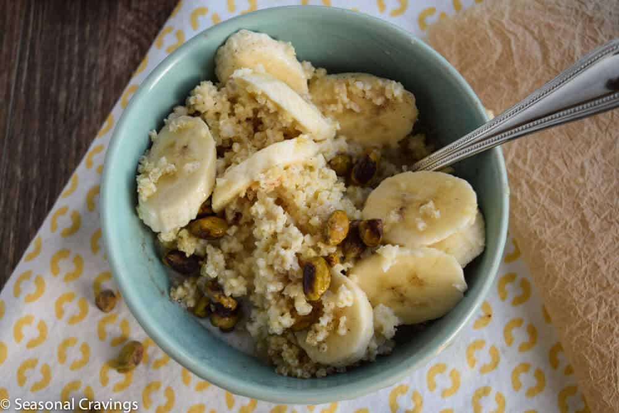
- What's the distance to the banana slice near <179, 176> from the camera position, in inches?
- 12.2 inches
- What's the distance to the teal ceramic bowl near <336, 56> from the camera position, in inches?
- 13.1 inches
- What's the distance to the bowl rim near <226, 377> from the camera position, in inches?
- 11.7 inches
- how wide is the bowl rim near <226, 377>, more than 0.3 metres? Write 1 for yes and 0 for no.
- 0
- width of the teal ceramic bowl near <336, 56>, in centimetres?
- 13.5 centimetres
